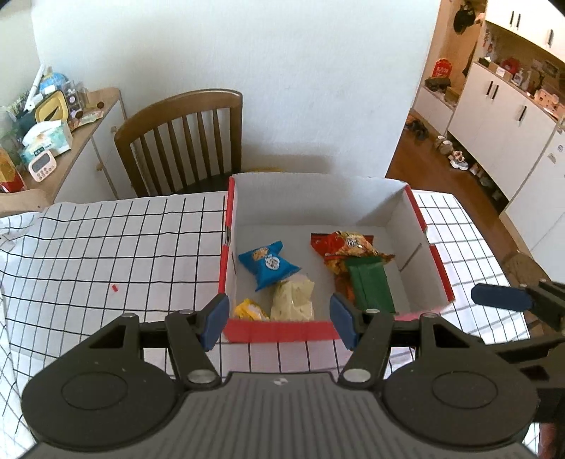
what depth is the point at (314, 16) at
Around 70.4 centimeters.
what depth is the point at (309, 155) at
Around 124.3 centimeters.
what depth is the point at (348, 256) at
Around 34.2 centimeters.
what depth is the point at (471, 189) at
Around 186.2 centimeters.
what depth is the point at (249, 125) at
Around 106.4 centimeters.
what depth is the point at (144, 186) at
Around 81.3 centimeters.
